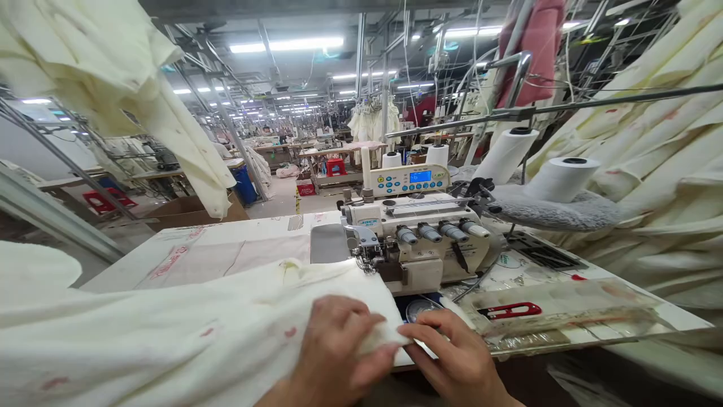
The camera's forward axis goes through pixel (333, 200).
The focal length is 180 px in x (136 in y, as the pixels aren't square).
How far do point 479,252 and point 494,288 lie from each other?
0.380ft

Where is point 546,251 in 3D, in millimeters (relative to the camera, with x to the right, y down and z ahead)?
(512, 162, 425)

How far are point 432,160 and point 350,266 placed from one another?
44.6cm

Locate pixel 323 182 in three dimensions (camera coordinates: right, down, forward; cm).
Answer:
(-21.1, -46.3, 326.3)

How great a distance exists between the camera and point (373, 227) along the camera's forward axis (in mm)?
270

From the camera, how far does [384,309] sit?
22.9 cm

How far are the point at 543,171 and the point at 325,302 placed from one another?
491mm

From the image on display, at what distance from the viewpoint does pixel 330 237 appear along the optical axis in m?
0.414

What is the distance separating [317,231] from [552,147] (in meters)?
0.720

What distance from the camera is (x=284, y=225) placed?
65.6 cm

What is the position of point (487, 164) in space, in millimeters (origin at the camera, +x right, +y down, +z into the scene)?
(387, -124, 446)

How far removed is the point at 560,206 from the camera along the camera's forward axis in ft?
1.047

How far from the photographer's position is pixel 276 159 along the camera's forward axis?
160.55 inches

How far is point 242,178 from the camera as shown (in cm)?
252.2

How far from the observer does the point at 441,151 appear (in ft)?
1.643

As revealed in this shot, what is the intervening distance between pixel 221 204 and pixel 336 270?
2.415 ft

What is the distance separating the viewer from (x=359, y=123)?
265.0 centimetres
